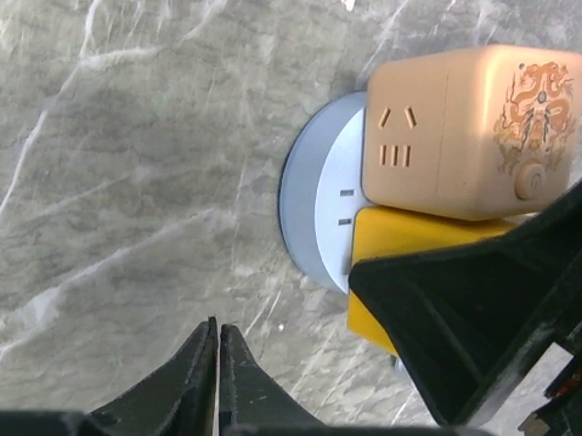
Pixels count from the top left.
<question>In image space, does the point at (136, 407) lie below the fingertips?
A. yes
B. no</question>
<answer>A.</answer>
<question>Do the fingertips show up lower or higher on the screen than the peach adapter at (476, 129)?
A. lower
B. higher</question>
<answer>A.</answer>
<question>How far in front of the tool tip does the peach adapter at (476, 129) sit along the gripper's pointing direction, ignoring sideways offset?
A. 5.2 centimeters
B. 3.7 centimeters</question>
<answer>A.</answer>
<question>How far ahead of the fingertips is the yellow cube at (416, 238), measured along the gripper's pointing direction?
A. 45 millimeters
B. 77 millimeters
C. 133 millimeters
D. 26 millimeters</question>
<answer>A.</answer>
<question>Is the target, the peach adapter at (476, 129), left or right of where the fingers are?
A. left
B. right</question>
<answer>B.</answer>
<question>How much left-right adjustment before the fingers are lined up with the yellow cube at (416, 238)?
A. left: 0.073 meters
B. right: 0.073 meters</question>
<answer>B.</answer>
